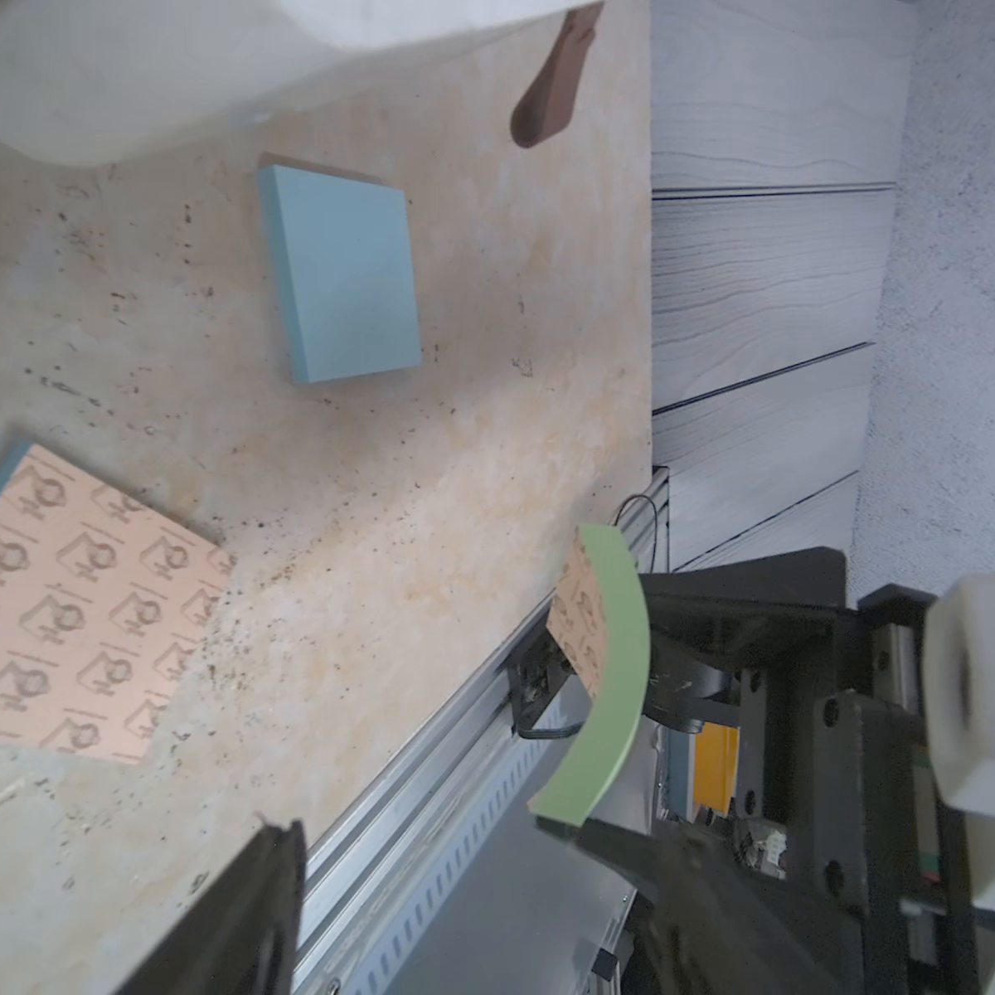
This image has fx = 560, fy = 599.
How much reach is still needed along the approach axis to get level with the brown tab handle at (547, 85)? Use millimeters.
137 millimeters in the pointing direction.

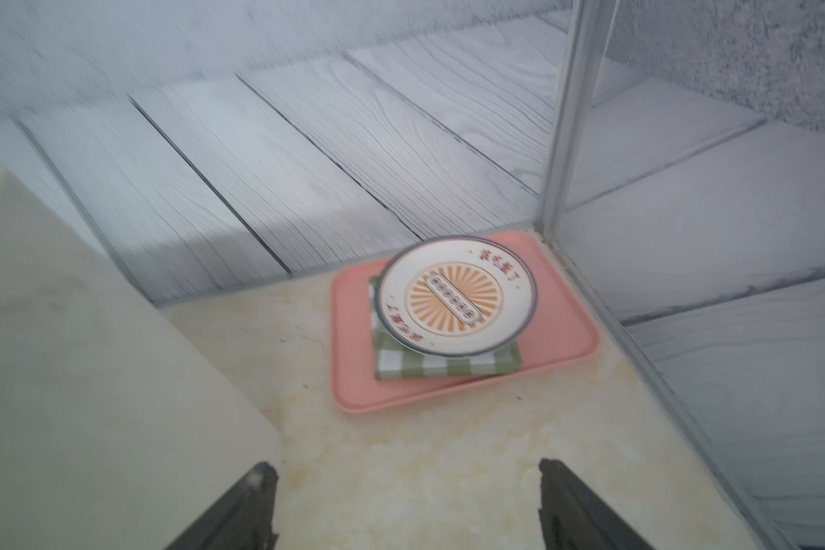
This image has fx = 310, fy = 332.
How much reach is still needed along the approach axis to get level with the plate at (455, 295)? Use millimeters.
274 millimeters in the pointing direction.

